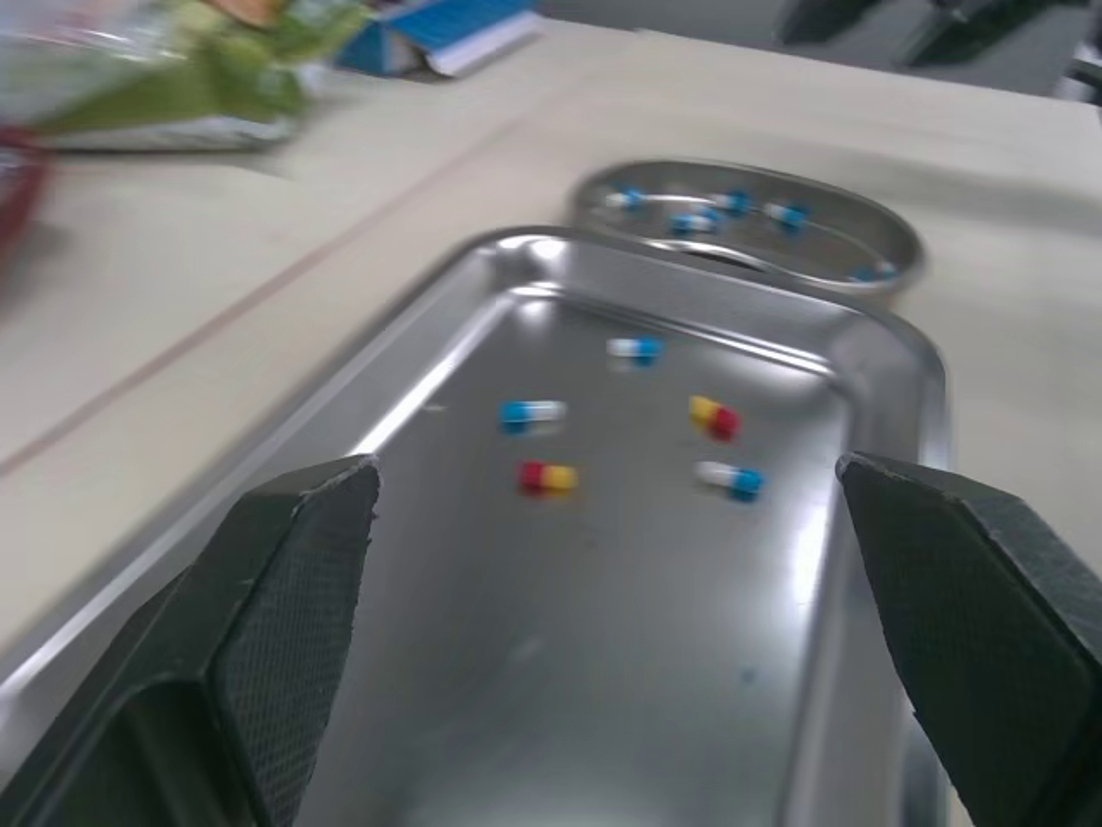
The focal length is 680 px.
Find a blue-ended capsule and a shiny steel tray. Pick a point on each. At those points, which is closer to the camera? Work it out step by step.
Blue-ended capsule: pixel (644, 348), depth ≈ 28.7 cm
Shiny steel tray: pixel (851, 236), depth ≈ 36.5 cm
Depths: 28.7 < 36.5
Answer: blue-ended capsule
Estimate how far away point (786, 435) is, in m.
0.26
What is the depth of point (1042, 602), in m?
0.06
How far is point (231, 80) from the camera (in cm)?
37.6
